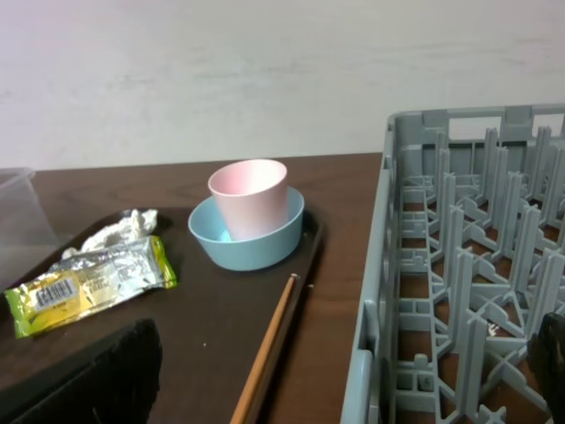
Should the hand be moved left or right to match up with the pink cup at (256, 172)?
left
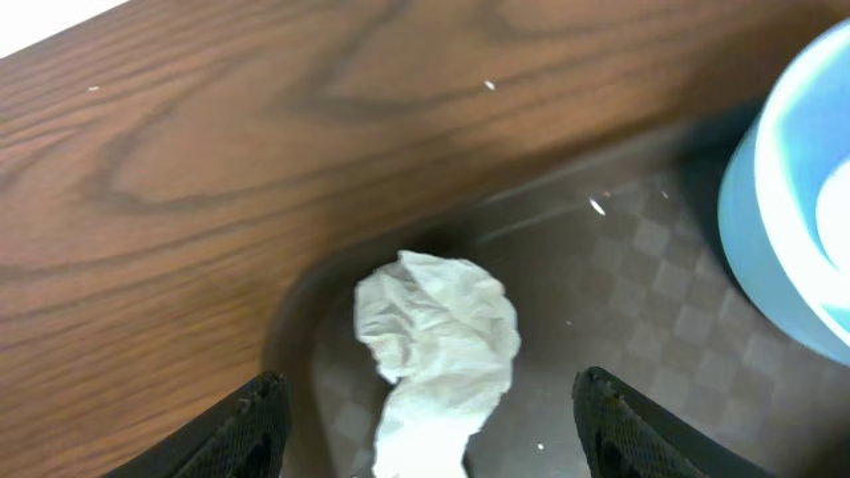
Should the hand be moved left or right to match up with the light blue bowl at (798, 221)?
right
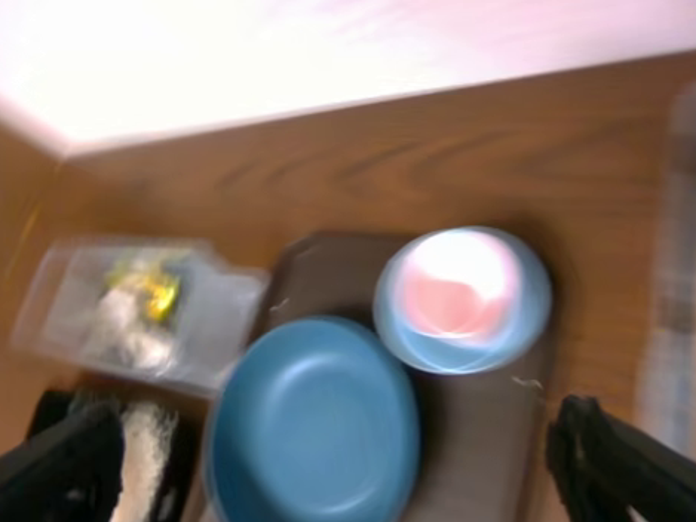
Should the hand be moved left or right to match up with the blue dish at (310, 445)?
left
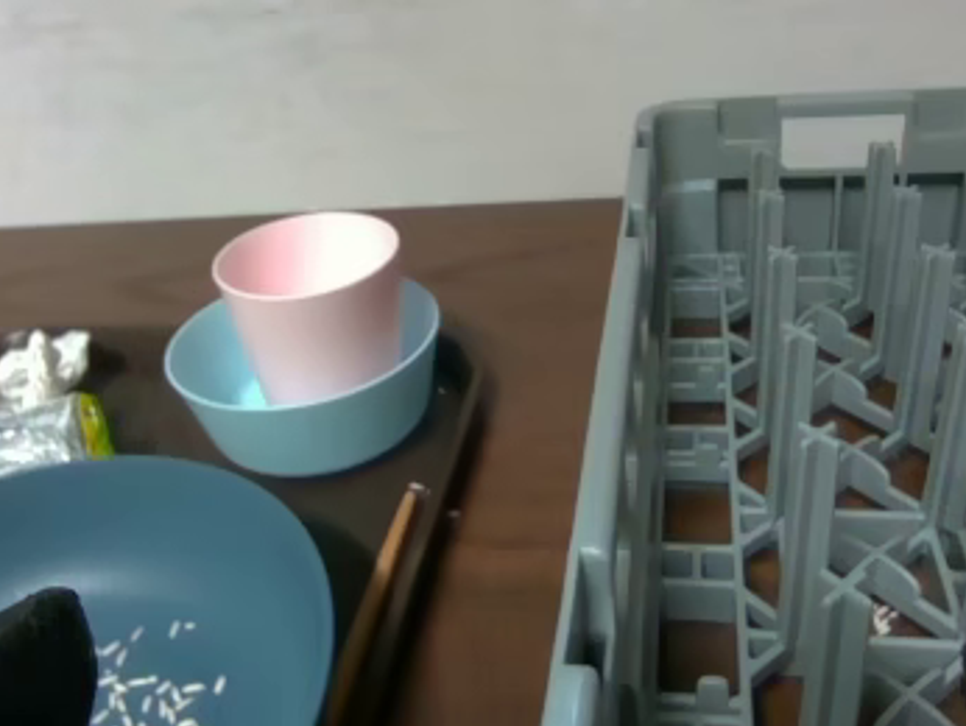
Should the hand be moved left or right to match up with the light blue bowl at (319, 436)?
left
